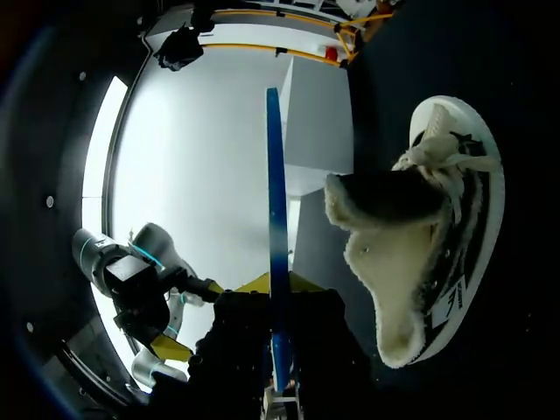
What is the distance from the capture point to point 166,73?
135.3cm

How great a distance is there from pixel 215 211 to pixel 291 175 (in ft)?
4.10

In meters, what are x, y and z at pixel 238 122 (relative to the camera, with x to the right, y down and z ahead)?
(-0.382, -0.760, 1.495)

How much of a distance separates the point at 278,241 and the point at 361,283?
252 millimetres

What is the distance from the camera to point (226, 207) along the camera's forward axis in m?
1.51

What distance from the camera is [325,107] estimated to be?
1.090 ft

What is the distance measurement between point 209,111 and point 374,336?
183.3 cm

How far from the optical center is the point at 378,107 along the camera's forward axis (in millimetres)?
251

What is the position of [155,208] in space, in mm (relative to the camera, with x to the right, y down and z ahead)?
(-1150, 3, 1410)

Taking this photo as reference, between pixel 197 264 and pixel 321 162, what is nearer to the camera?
pixel 321 162

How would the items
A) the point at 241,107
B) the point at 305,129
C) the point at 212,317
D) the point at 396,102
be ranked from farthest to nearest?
the point at 241,107, the point at 212,317, the point at 305,129, the point at 396,102

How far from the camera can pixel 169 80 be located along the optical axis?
1.36 metres

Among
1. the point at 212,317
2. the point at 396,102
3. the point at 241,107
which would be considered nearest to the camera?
the point at 396,102

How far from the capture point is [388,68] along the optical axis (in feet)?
0.66

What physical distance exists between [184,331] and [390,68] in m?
2.13

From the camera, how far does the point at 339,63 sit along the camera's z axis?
1.11 metres

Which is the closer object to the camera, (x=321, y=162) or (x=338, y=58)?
(x=321, y=162)

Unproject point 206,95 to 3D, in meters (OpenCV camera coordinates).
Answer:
(-0.714, -1.079, 1.434)

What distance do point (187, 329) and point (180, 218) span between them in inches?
42.54

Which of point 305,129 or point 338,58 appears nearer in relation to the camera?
point 305,129

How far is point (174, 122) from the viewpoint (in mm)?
1401

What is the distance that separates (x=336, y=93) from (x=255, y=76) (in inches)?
63.29

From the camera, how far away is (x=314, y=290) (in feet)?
0.28
